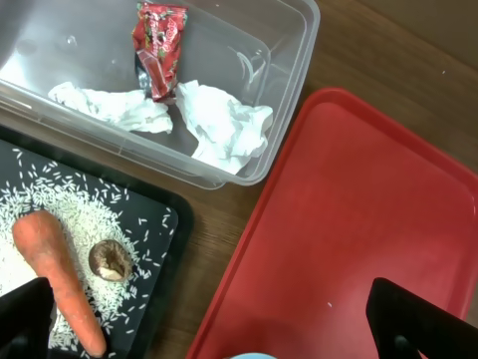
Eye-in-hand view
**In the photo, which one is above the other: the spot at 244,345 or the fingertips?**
the fingertips

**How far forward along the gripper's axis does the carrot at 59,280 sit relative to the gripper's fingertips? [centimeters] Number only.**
14.4

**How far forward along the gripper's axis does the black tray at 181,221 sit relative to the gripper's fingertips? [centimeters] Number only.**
21.4

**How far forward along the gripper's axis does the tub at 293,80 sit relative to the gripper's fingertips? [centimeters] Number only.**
22.3

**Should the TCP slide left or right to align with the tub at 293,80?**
right

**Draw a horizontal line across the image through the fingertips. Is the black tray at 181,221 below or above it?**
above

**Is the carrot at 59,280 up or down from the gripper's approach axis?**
down

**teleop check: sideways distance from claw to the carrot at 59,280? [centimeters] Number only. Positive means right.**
-13.5

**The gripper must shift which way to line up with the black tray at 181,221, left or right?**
left

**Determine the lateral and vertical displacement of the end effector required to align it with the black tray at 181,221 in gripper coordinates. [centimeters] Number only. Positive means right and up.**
-3.3, -11.6

